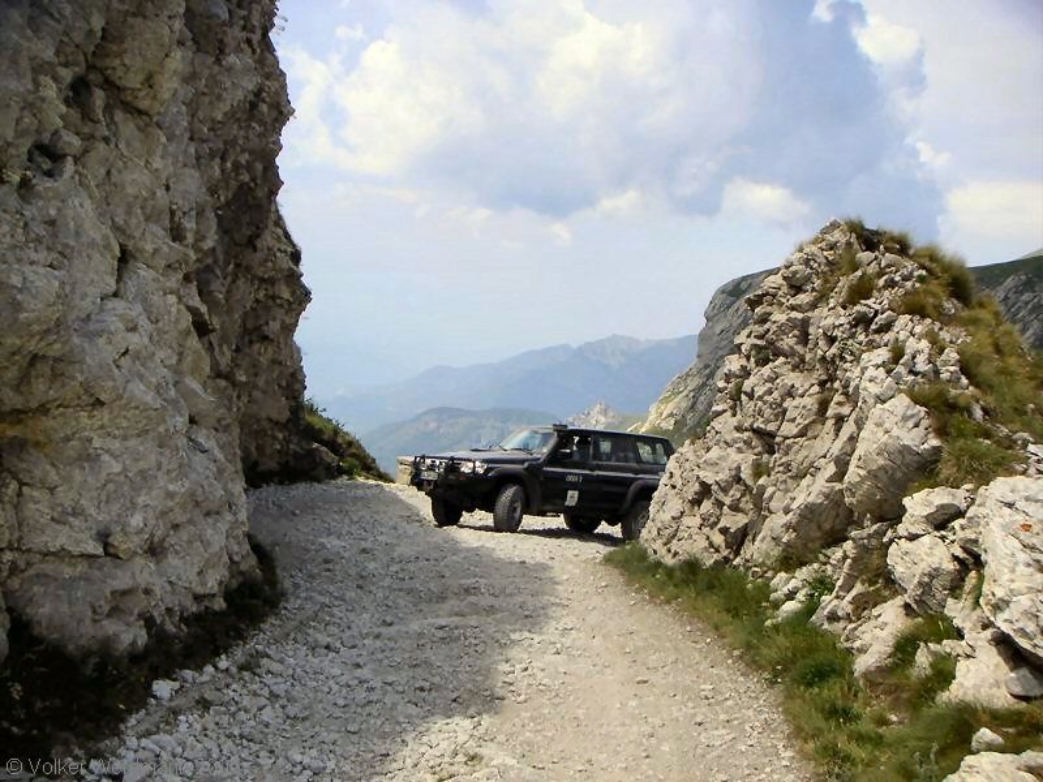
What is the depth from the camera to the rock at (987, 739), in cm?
525.0
